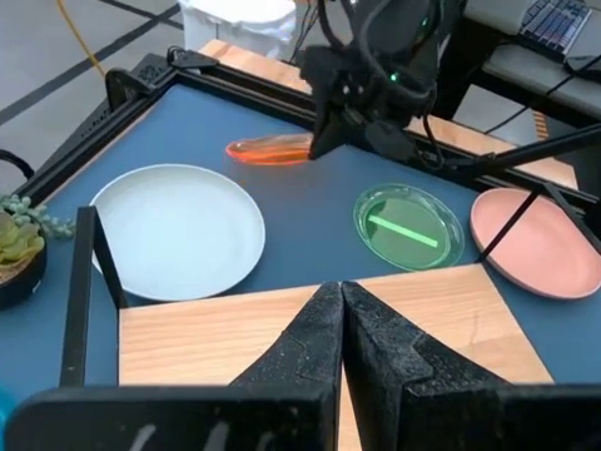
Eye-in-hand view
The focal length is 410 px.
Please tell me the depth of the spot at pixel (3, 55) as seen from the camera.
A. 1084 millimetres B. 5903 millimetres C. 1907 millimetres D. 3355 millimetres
C
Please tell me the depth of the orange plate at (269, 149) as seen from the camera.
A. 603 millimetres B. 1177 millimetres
A
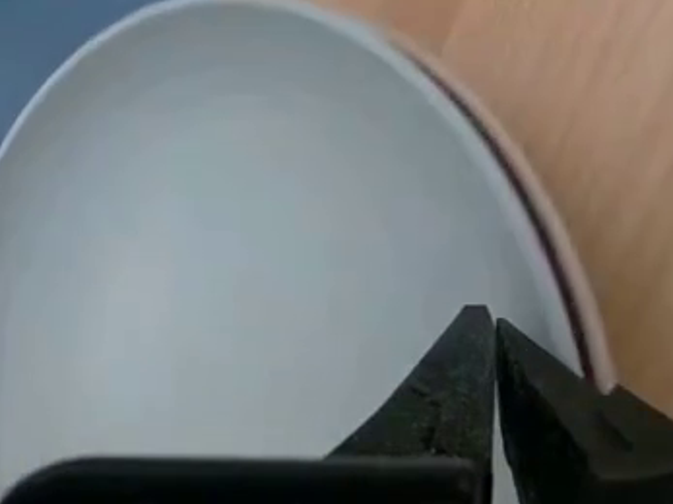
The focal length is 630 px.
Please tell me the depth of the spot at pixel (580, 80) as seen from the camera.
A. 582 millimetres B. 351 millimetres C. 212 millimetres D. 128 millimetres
D
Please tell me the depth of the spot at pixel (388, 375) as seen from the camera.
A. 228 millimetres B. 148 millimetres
B
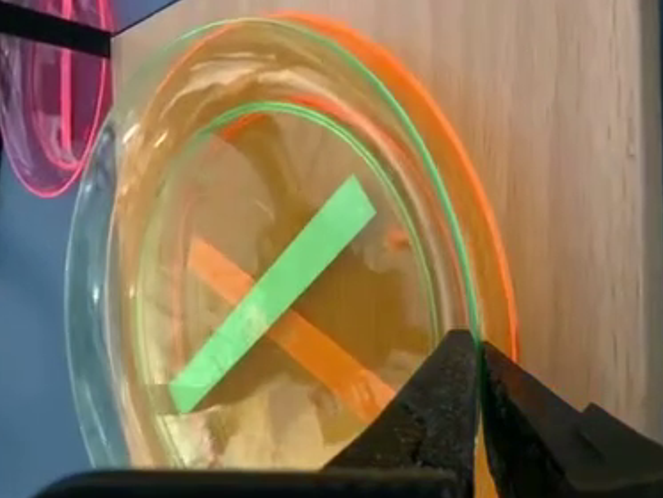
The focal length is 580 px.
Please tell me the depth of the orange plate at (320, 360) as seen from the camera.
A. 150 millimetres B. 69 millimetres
A
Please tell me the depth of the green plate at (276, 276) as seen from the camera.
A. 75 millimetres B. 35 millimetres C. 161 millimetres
C
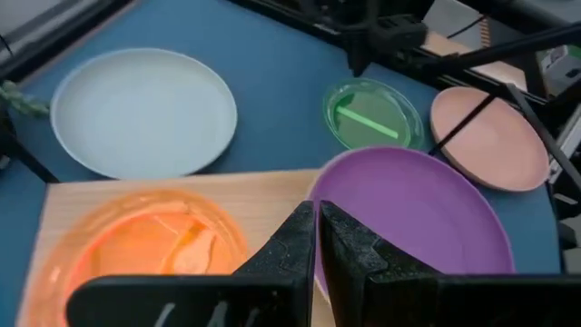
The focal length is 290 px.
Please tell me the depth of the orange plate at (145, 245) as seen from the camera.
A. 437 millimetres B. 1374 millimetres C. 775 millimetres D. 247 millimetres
D
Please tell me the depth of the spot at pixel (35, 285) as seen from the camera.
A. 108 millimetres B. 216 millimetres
B
